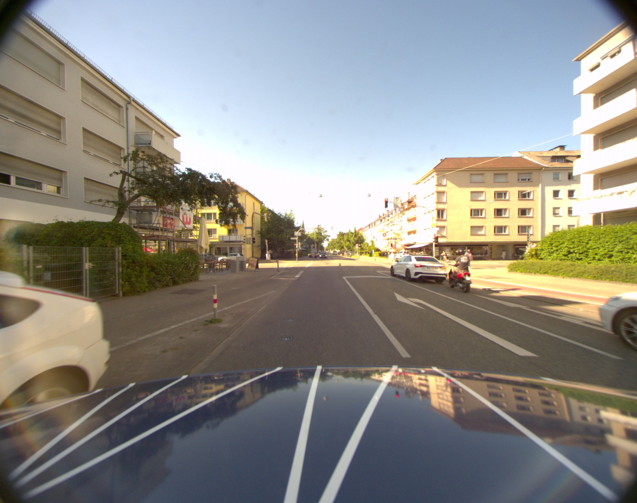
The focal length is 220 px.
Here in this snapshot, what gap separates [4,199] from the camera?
9.44 metres

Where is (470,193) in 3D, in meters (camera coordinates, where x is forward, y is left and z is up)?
(35.43, -23.95, 9.53)

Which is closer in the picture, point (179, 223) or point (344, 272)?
point (344, 272)

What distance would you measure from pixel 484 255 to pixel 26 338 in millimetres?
43990

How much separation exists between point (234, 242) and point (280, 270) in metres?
20.5

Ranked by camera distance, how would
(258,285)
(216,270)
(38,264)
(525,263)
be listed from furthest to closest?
(216,270)
(525,263)
(258,285)
(38,264)

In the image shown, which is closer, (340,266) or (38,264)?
(38,264)

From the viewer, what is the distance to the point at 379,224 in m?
78.8

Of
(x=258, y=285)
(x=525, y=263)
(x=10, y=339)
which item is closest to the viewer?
(x=10, y=339)

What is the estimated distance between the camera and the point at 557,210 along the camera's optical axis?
1391 inches

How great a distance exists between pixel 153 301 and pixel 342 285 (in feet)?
23.7

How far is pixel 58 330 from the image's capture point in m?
1.85

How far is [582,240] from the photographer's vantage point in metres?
12.5

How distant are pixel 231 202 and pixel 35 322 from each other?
9.78 meters

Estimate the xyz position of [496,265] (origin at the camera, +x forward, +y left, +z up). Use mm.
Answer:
(23234, -18357, -1162)

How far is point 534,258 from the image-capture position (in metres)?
16.2

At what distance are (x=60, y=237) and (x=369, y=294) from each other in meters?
10.6

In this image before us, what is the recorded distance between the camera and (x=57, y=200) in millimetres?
11283

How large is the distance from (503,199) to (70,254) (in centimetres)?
4731

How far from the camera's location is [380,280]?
11.8 meters

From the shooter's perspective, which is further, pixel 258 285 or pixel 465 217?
pixel 465 217

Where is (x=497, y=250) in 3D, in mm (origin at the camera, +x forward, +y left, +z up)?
(36790, -29175, 540)

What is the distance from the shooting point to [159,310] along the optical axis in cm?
627
